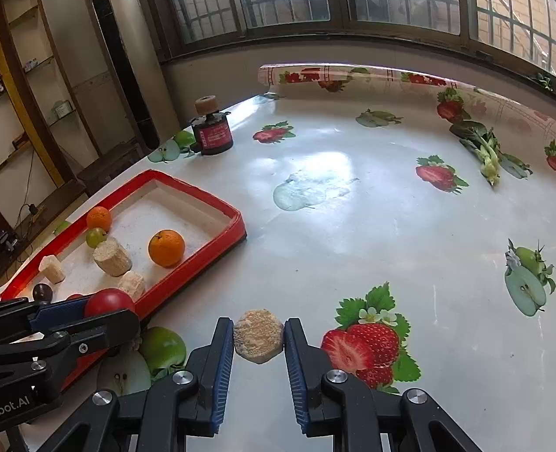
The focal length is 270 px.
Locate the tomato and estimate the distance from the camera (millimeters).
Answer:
(109,301), 132 millimeters

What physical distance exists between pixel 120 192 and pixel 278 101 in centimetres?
40.2

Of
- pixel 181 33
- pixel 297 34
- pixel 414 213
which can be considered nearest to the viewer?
pixel 414 213

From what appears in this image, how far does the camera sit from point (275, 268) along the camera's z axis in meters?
0.230

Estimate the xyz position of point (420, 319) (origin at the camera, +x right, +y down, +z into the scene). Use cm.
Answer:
(11.0, 6.7, 17.6)

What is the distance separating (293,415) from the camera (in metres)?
0.139

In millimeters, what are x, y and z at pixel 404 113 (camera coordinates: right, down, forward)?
(253, -230, 464)

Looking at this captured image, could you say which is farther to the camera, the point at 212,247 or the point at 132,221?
the point at 132,221

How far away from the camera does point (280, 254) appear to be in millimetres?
241

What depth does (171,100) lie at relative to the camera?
5.918 ft

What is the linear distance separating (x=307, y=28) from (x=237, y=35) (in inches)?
19.45

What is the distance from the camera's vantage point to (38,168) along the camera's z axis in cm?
137.2

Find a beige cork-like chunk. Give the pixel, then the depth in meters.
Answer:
(258,335), 0.107 meters

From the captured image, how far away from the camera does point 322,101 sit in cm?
54.2

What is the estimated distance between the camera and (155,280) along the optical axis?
0.230m

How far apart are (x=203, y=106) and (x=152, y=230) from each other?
20.5cm

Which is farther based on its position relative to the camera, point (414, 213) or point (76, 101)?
point (76, 101)

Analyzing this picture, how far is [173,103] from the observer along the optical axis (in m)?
1.967

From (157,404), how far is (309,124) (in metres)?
0.464
